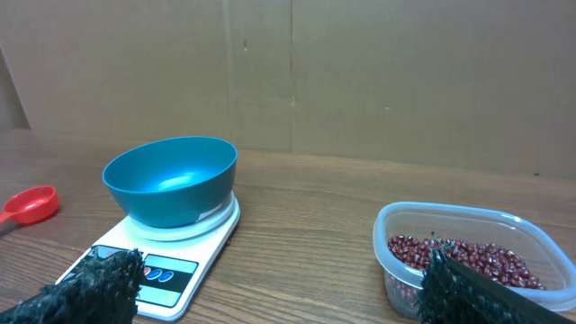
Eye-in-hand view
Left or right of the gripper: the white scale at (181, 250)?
Left, no doubt.
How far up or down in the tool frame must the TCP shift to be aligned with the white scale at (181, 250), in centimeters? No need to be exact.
It's 17 cm down in the gripper's frame.
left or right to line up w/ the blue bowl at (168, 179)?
Hmm, left.
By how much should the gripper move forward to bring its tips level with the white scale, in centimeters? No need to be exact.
19 cm in the pointing direction.
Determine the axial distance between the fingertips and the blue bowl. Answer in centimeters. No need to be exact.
About 32 cm.
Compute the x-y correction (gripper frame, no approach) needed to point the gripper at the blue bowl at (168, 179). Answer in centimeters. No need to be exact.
It's 18 cm left and 14 cm down.
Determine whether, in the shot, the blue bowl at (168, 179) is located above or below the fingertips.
The blue bowl at (168, 179) appears above the fingertips in the shot.
